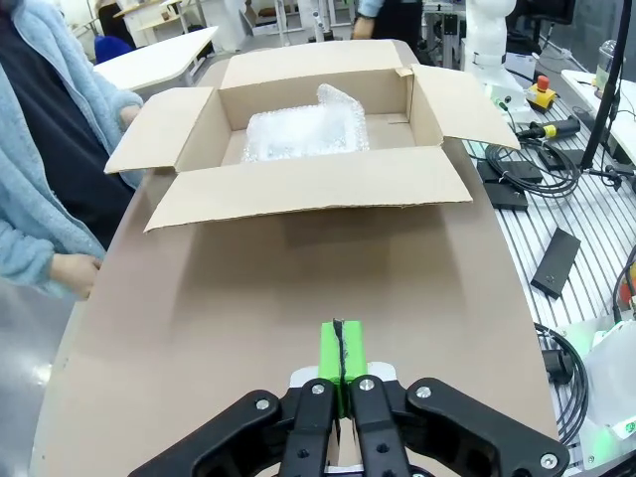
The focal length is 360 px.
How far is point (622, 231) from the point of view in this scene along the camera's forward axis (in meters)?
0.57

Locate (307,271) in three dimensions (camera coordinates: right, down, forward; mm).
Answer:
(-10, 35, 446)

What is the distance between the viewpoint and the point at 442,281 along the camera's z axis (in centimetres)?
40.9

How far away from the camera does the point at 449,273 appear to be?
41.5 centimetres

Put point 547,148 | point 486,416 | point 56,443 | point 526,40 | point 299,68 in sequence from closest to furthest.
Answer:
point 486,416 < point 56,443 < point 299,68 < point 547,148 < point 526,40

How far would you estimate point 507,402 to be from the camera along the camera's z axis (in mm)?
304

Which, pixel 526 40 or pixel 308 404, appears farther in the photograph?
pixel 526 40

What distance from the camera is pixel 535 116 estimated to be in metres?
0.84

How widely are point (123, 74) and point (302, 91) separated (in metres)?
1.05

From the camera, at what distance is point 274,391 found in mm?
352

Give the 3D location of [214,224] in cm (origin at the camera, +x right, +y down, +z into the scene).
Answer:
(-15.1, -2.9, 52.2)

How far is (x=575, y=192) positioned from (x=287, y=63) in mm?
685

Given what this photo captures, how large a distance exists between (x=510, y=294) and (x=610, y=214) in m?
0.50

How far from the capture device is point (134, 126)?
0.52m

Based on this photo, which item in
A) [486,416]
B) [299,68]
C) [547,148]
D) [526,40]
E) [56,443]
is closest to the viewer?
[486,416]

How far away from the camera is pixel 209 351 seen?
391 millimetres

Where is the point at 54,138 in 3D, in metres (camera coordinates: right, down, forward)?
(-0.467, -0.187, 0.503)

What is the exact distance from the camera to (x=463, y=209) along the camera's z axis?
0.48 m

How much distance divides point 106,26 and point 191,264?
4994 mm

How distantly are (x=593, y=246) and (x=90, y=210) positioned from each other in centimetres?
99.5

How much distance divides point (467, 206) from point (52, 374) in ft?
6.04

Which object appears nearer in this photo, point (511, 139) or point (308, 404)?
point (308, 404)

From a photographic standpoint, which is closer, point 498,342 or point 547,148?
point 498,342
